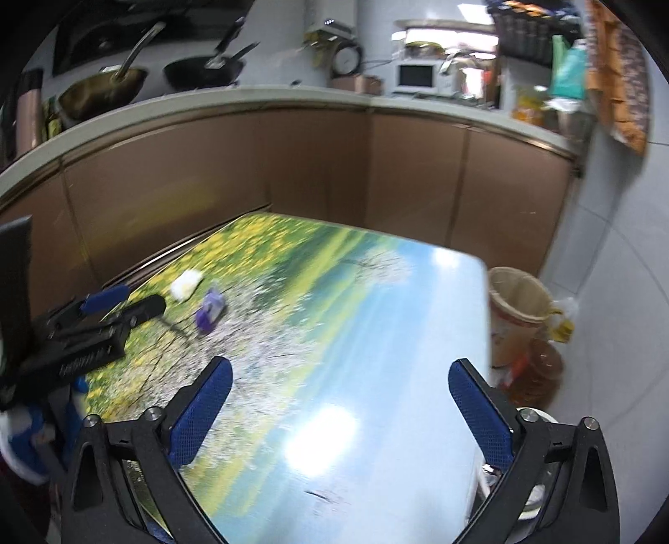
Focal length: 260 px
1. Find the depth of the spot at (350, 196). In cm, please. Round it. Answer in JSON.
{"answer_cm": 114}
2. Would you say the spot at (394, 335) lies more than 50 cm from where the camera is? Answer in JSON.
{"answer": false}
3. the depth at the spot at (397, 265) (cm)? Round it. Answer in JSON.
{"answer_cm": 45}
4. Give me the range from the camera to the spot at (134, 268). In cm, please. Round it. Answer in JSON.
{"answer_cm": 49}
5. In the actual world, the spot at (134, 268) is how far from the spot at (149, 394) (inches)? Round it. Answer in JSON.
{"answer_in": 17}
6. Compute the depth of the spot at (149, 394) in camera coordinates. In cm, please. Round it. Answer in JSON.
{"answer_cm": 23}
